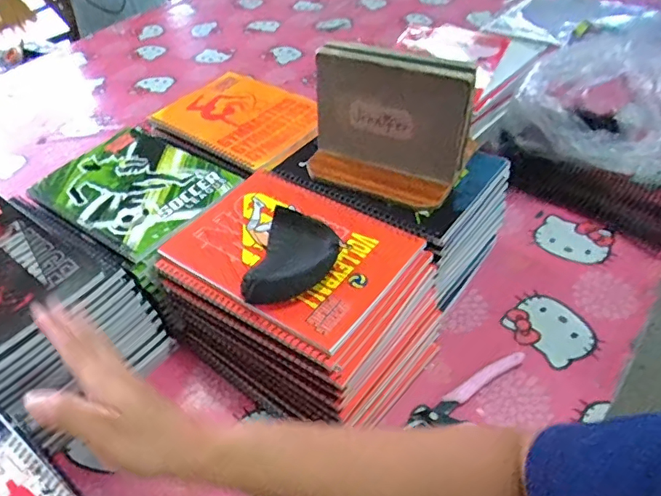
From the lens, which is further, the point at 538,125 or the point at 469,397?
the point at 538,125

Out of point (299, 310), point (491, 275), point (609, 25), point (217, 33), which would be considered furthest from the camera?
point (217, 33)

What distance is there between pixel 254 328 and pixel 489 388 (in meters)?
0.230

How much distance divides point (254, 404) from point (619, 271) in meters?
0.420

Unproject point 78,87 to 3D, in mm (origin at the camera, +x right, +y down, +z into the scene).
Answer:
(-497, -316, 1002)

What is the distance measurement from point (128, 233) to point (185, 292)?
92mm

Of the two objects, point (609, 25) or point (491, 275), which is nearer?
point (491, 275)

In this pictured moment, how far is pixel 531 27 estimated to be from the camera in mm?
1036

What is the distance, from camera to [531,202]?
0.691 meters

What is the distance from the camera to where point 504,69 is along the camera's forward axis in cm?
81.3

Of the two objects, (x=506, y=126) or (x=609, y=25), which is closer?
(x=506, y=126)

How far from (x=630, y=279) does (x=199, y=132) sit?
20.03 inches

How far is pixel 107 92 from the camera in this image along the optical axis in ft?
3.197

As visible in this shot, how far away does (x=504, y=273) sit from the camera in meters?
0.602

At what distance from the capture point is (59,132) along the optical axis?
0.874 meters

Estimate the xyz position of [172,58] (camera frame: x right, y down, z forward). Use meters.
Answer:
(-0.332, -0.397, 1.083)

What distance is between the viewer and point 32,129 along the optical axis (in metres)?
0.886

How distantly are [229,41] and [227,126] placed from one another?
55.7 cm

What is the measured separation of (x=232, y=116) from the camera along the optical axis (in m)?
0.654

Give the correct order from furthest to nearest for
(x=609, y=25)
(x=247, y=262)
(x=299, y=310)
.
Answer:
(x=609, y=25), (x=247, y=262), (x=299, y=310)

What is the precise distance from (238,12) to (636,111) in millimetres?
890

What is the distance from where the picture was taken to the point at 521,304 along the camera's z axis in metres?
0.572

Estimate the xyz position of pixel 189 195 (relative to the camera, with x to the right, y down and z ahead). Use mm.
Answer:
(-148, -55, 543)
